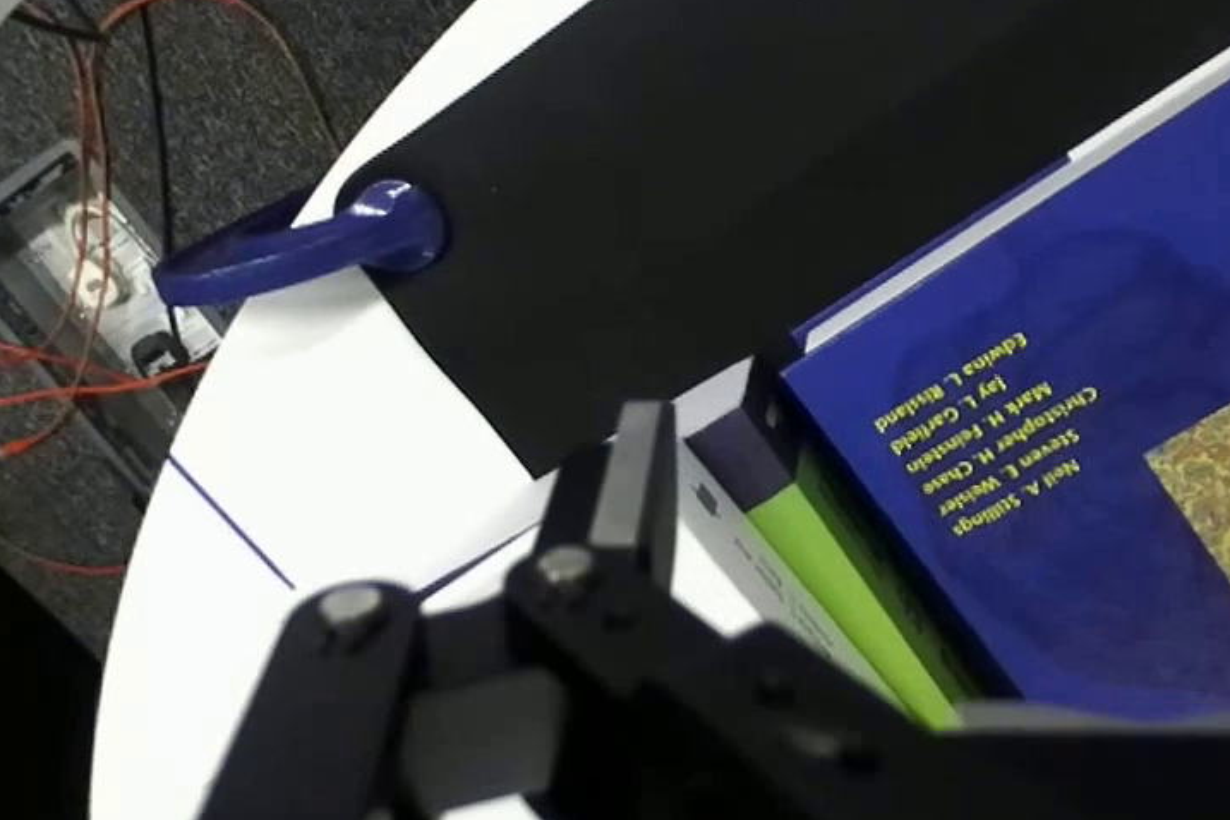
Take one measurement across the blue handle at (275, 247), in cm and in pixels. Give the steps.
Real span ≈ 9.2 cm
Edges: (153, 271), (445, 216)
Apparent span = sqrt((445 - 153)^2 + (271 - 216)^2) = 297 px
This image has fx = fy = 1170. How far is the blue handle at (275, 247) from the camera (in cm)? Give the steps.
Depth = focal length * real span / apparent span = 1170 * 9.2 / 297 = 36.2 cm
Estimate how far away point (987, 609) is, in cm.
36.8
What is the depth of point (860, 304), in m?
0.36
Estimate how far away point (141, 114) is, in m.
1.14
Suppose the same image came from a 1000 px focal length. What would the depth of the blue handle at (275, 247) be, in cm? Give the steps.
Depth = focal length * real span / apparent span = 1000 * 9.2 / 297 = 31.0 cm
